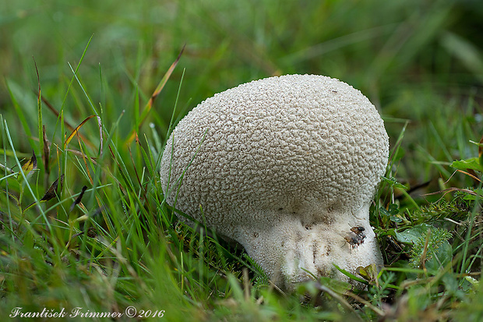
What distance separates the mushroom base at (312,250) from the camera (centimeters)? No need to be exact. about 23 cm
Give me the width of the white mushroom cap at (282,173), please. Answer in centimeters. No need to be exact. about 8 cm
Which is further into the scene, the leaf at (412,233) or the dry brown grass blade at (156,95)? the dry brown grass blade
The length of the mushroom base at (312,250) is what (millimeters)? about 49 mm
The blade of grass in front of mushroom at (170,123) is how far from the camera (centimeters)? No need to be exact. about 25 cm
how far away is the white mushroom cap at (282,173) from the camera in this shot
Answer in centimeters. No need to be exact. about 22 cm
